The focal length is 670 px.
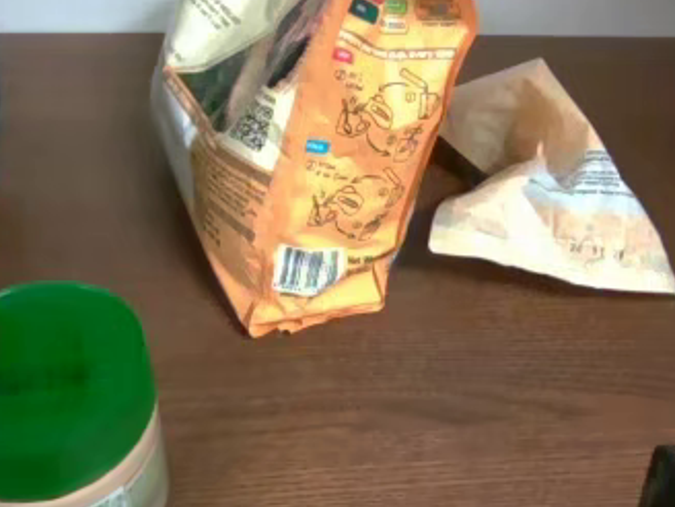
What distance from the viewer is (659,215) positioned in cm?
42.9

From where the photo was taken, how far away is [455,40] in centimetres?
27.4

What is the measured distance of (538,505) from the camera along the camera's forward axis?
0.266 m

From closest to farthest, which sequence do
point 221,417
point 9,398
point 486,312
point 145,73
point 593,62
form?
point 9,398
point 221,417
point 486,312
point 145,73
point 593,62

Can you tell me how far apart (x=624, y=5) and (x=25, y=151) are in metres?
0.552

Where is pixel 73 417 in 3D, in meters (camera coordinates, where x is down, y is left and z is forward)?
(0.045, 0.072, 0.180)

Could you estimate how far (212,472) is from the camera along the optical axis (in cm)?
26.2

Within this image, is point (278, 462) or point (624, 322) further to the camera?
point (624, 322)

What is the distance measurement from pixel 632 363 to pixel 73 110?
389mm

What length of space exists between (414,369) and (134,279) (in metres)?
0.148

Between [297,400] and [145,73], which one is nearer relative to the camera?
[297,400]

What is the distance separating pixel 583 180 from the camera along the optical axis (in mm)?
340

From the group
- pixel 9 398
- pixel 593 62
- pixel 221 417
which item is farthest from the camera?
pixel 593 62

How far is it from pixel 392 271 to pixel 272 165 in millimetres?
113

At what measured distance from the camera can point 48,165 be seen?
40.8 cm

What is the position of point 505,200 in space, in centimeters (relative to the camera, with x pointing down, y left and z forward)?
(-2.7, -8.4, 34.0)

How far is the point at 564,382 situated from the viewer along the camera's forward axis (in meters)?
0.315

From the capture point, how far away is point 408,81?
271 millimetres

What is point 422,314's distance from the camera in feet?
1.114

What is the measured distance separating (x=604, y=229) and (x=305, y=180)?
15.8 cm

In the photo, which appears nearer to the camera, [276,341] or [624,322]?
[276,341]

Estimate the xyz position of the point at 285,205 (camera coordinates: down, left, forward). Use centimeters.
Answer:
(-2.1, 2.3, 28.3)

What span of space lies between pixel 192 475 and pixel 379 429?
79mm
